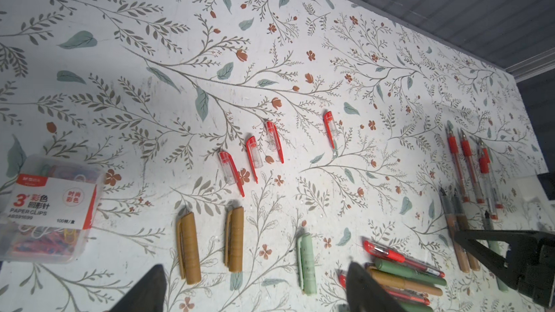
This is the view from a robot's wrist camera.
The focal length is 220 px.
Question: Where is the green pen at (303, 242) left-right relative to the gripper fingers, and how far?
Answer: 0.056 m right

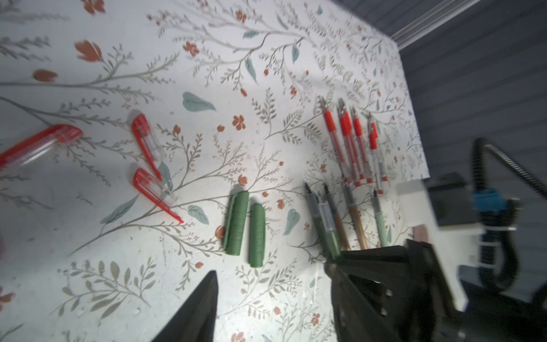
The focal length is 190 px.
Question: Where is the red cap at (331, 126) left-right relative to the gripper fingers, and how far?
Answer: 0.093 m right

